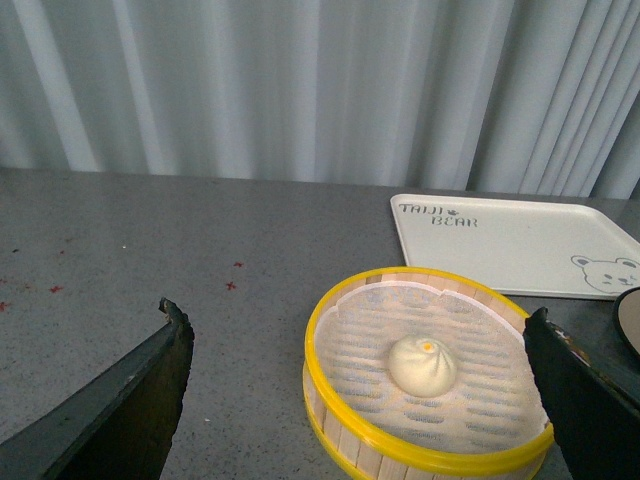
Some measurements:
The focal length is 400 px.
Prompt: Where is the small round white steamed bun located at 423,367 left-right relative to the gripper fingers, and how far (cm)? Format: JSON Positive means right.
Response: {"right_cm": 7.8}

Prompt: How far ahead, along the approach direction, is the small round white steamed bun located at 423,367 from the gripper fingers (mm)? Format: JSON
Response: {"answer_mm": 161}

